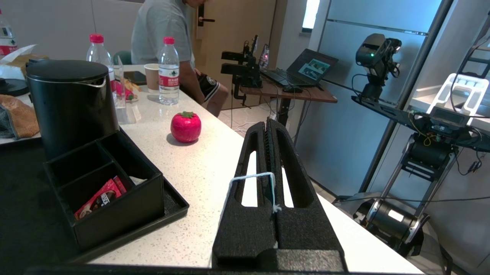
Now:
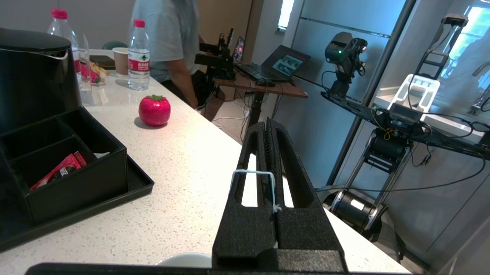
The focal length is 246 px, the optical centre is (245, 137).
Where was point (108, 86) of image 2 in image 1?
[141, 103]
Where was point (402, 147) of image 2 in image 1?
[446, 153]
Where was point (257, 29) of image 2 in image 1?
[280, 33]
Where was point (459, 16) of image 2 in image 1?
out of view
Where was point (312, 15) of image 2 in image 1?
[339, 17]
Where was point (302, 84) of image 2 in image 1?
[331, 89]
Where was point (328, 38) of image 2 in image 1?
[358, 39]
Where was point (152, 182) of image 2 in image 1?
[187, 205]
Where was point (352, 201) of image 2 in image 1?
[390, 212]
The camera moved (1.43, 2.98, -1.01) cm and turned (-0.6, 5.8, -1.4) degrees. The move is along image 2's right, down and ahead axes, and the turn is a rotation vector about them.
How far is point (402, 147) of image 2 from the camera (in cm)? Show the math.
In image 1: (446, 153)
Lens distortion: small
With the camera's turn undone = (446, 153) rotated by (0.6, -5.8, 1.4) degrees = (407, 154)
Parallax in y = 154 − 147 = 7 px, too small to triangulate
Estimated depth ≈ 102.1 cm
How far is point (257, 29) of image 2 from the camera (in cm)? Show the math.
In image 1: (280, 33)
Lens distortion: small
With the camera's turn undone = (280, 33) rotated by (0.6, -5.8, 1.4) degrees = (258, 32)
Parallax in y = 32 − 29 = 3 px, too small to triangulate
Estimated depth ≈ 305.7 cm
